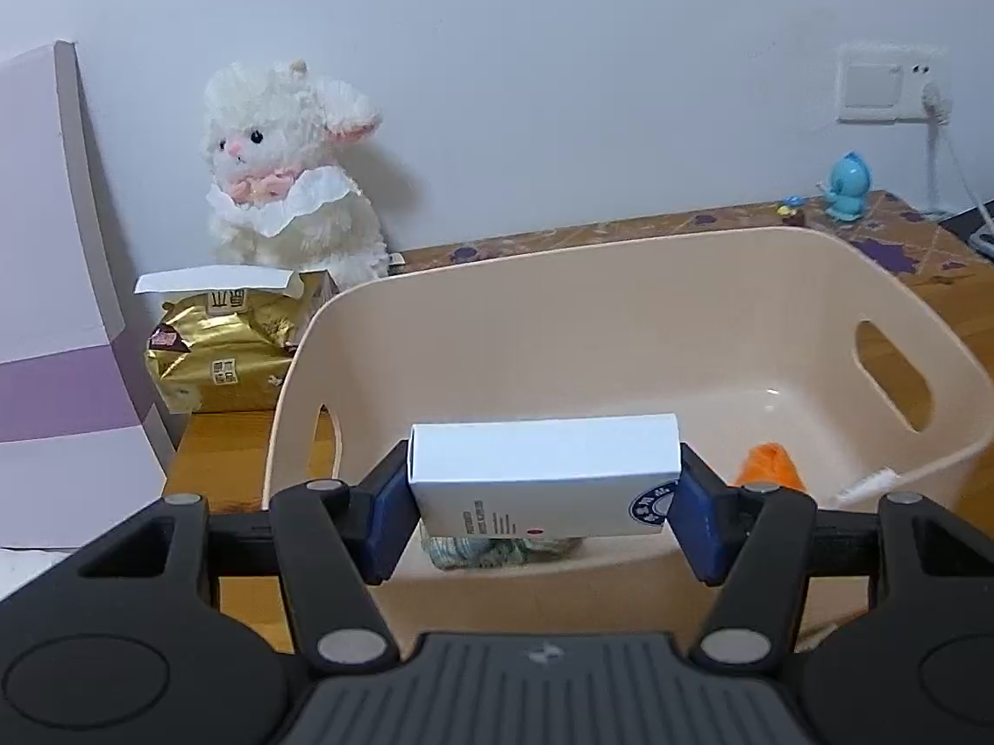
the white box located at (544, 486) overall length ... 0.053 m.
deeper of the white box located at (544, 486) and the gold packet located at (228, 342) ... The gold packet.
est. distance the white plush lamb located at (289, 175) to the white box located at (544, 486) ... 0.423 m.
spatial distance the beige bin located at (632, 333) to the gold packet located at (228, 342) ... 0.276 m.
